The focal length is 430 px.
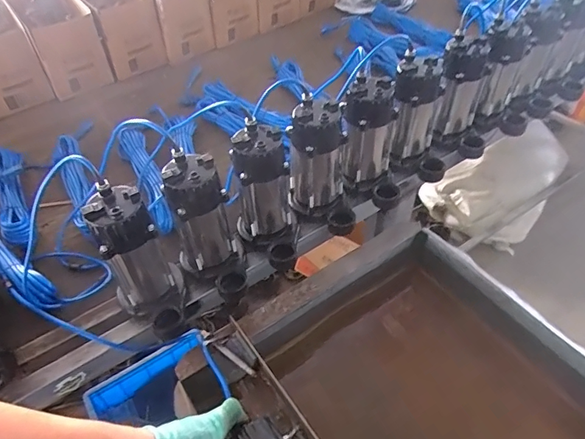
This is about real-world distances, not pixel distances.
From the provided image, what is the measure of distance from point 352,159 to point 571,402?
53.8cm

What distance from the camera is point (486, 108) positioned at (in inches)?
40.95

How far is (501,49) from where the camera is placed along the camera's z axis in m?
0.95

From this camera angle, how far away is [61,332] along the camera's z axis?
0.73m

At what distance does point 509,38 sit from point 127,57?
994 millimetres

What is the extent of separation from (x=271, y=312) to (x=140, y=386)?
2.687ft

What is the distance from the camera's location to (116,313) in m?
0.75

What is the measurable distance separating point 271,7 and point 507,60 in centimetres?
76.7

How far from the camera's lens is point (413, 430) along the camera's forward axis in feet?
2.45

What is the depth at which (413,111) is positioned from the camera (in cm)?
88.7

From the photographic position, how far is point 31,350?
70.3 cm

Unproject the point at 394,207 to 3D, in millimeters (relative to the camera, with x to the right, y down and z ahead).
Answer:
(246, -28, 1068)

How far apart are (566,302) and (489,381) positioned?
3.489ft

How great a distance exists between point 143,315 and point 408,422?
0.49 meters

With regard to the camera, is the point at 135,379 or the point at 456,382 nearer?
the point at 456,382

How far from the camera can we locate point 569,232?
5.962ft

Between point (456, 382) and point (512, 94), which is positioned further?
point (512, 94)

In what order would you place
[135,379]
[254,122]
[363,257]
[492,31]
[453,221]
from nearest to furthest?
[254,122], [363,257], [492,31], [135,379], [453,221]

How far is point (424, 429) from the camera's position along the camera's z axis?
74.5 centimetres

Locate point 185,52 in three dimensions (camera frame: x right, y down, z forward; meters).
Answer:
(-0.325, -0.509, 1.297)

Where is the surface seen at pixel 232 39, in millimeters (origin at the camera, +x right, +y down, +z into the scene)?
(-193, -581, 1385)

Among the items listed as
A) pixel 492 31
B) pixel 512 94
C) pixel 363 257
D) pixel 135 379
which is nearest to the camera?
pixel 363 257

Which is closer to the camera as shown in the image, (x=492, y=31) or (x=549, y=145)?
(x=492, y=31)
